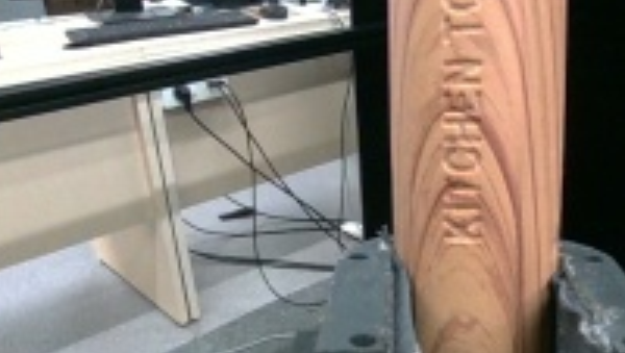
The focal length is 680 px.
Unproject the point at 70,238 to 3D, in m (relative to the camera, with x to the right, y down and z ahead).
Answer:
(-0.564, 0.154, 1.705)

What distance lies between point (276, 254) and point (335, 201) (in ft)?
1.291

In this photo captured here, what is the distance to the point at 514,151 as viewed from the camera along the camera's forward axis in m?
0.091

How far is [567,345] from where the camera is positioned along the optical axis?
8.7 cm

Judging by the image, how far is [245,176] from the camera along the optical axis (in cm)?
195.8

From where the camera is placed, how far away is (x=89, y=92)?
111.0 centimetres

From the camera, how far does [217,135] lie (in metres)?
1.863

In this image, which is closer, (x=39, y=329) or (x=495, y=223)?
(x=495, y=223)

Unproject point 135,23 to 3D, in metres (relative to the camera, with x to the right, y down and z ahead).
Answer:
(-0.442, -0.388, 1.885)

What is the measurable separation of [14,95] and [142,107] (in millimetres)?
652

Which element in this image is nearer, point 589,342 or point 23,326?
point 589,342

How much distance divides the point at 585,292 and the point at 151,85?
3.708 feet

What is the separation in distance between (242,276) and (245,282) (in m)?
0.037

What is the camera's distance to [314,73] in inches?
78.82

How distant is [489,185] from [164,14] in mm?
2022

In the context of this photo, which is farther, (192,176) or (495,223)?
(192,176)

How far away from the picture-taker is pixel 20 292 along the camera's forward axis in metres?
2.248

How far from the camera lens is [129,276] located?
2.192 meters

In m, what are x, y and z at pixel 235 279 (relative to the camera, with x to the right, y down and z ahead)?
(-0.234, 0.331, 2.196)

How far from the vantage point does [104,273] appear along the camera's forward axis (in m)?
2.319

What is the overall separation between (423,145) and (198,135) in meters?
1.771
